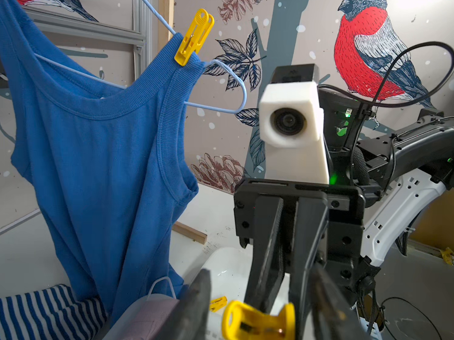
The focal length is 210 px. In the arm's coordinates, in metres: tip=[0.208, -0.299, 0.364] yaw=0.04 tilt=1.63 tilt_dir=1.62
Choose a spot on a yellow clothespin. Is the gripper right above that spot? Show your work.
Yellow clothespin: pixel (201, 25)
Where the gripper would land: (250, 299)
Offset right in the image ≈ -0.077 m
Offset up in the image ≈ 0.174 m
Image right, in the arm's axes = (cos(yaw), sin(yaw)) = (cos(0.04), sin(0.04)) = (0.999, 0.040)
Image up, in the arm's axes = (-sin(yaw), cos(yaw)) = (-0.040, 0.999)
Move = offset right * image right + offset up * image up = -0.077 * (0.999, 0.040) + 0.174 * (-0.040, 0.999) = (-0.084, 0.171) m
New position = tip + move = (0.208, -0.299) + (-0.084, 0.171) = (0.124, -0.128) m
Length of the move = sqrt((-0.084)^2 + 0.171^2) = 0.191 m
Lined up (within 0.02 m)? 0.191 >= 0.02, so no
